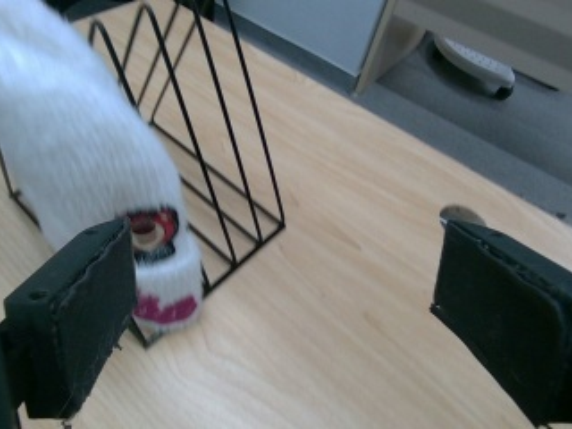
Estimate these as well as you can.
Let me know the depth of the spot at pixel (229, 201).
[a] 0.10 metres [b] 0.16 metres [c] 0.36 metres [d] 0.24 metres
c
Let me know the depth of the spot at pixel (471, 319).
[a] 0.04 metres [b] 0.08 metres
b
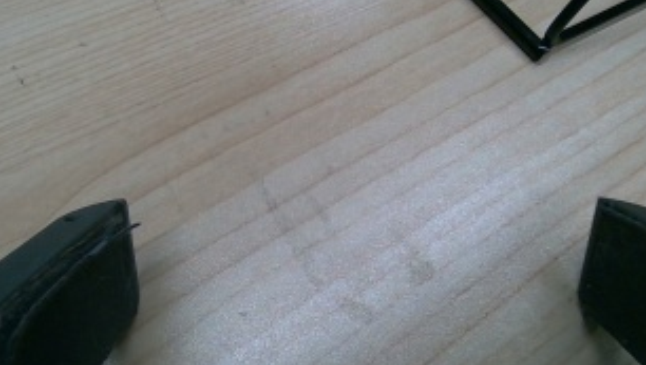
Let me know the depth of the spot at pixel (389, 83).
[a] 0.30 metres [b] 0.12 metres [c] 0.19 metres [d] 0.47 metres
b
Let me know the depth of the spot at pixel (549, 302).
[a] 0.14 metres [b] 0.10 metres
b
